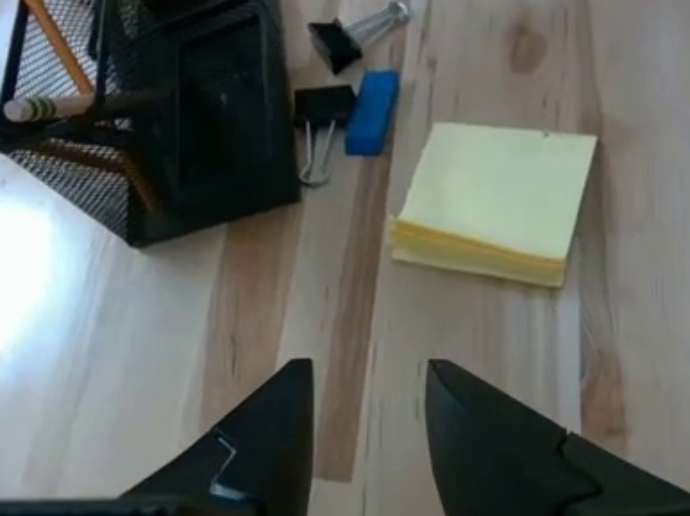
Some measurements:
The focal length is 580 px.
Operator: How far back from the lens is the blue block?
Robot: The blue block has a depth from the camera of 306 millimetres.
Operator: Along the hand's up/down axis, how far is the blue block from the gripper's pointing line?
Robot: In the wrist view, the vertical jog that puts the tool tip in line with the blue block is 39 millimetres up.
